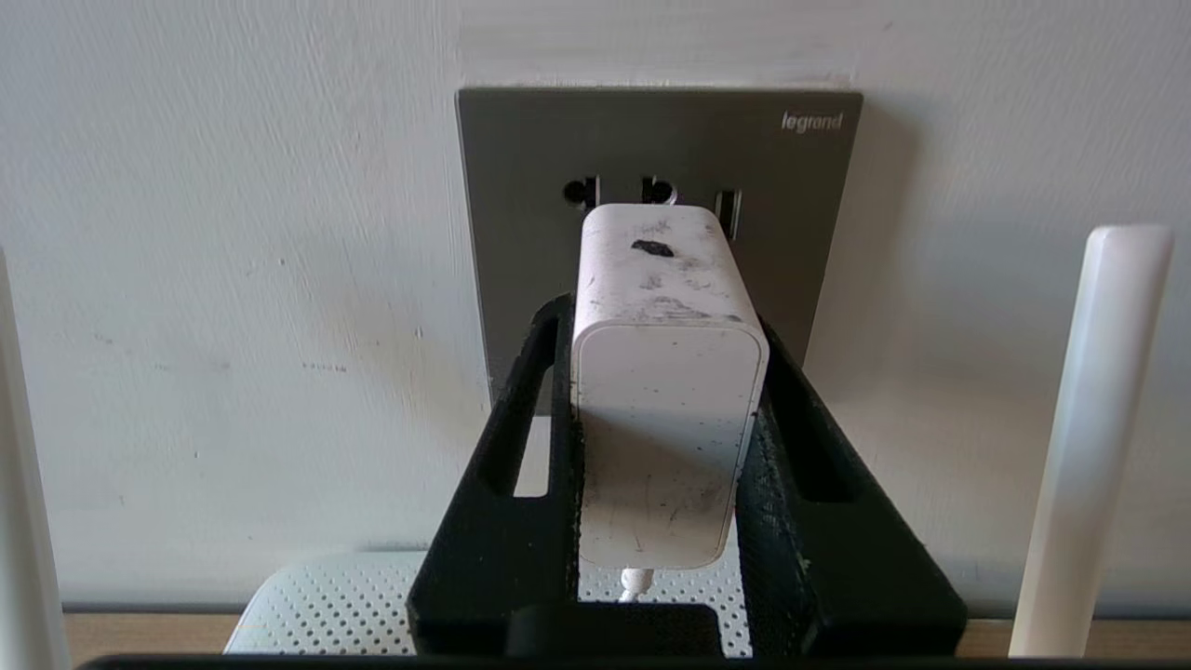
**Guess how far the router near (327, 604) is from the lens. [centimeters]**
20.7cm.

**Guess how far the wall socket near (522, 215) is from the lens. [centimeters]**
15.7cm.

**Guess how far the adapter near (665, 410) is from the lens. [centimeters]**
9.9cm.

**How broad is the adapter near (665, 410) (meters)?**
0.030m.

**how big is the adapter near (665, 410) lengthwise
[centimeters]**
7.4cm.

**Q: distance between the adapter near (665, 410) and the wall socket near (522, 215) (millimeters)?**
79mm.

